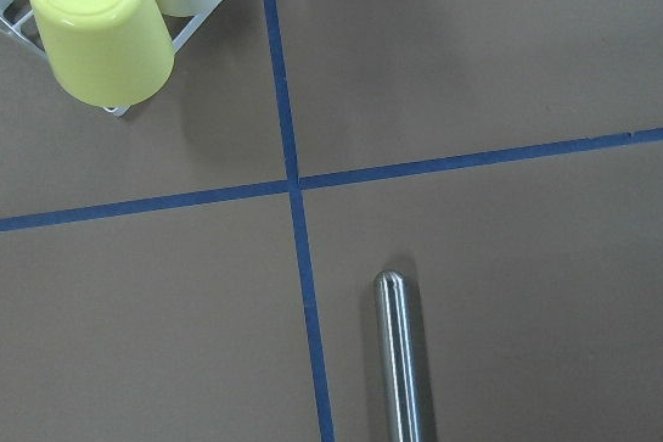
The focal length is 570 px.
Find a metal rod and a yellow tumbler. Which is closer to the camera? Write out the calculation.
Metal rod: at (404, 423), depth ≈ 40.4 cm
Yellow tumbler: at (101, 27), depth ≈ 29.3 cm
Compare the depths: 29.3 < 40.4
Closer to the camera: yellow tumbler
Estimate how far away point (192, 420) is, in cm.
42.0
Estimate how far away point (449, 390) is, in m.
0.42
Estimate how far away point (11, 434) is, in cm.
41.8
